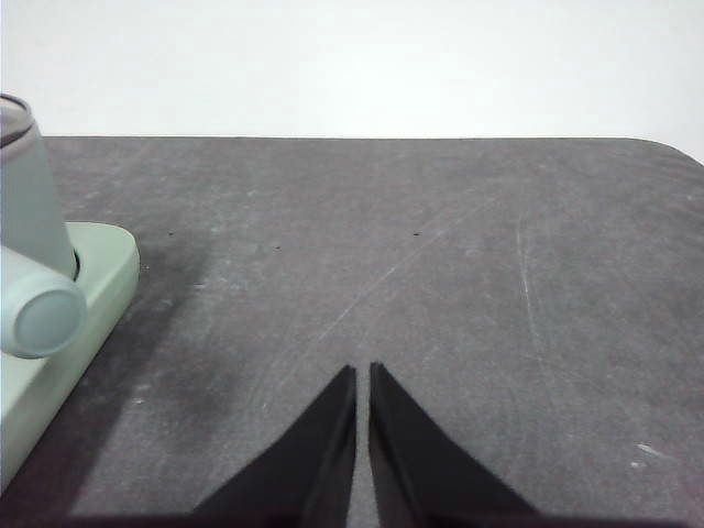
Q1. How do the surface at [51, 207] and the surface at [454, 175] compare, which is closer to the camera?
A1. surface at [51, 207]

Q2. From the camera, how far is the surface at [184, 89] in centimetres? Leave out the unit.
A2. 67.2

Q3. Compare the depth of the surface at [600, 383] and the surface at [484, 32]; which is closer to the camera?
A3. surface at [600, 383]

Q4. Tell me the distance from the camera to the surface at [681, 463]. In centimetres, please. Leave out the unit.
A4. 25.2

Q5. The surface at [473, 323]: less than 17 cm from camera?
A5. no

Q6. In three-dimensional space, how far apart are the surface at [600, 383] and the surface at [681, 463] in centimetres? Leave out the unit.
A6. 6.0

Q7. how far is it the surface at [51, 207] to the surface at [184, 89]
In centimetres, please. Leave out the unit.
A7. 46.1

